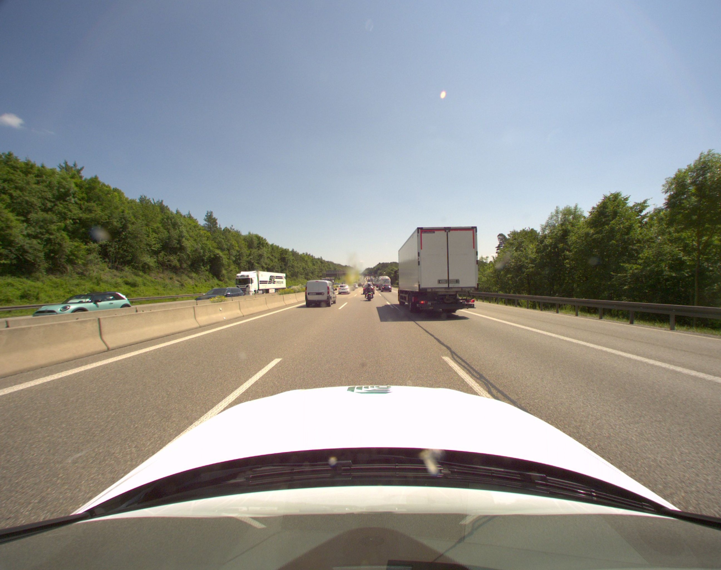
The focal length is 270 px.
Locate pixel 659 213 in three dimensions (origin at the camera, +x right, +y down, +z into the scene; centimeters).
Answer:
(1986, -464, 1824)

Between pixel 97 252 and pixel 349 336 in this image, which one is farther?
pixel 97 252

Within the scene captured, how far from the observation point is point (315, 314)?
1396 centimetres

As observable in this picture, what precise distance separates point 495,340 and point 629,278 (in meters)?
15.9

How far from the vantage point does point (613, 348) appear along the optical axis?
597cm

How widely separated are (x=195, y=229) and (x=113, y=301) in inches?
2154

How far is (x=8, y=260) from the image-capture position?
27688 mm

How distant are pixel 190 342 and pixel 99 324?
78.2 inches

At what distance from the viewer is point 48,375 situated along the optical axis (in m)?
4.74

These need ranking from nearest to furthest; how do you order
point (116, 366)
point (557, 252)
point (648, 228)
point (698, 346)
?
point (116, 366) < point (698, 346) < point (648, 228) < point (557, 252)

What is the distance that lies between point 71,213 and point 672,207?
54.6m

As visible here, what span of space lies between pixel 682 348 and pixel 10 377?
13.1 metres

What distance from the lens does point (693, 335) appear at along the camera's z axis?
7370 mm

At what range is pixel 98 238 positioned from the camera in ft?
127

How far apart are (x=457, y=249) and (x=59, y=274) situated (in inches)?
1690

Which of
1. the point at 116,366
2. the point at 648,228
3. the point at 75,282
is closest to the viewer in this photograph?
the point at 116,366

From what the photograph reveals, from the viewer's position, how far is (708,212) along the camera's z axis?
13.0 m

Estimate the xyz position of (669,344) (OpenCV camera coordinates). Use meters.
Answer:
(7.18, 1.41, 6.37)

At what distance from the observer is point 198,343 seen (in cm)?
733

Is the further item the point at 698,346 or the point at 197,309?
the point at 197,309

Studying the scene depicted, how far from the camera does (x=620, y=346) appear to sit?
19.9 feet

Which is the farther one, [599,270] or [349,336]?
[599,270]

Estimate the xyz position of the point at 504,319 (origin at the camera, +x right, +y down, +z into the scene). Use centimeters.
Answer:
(562, 146, 1092)
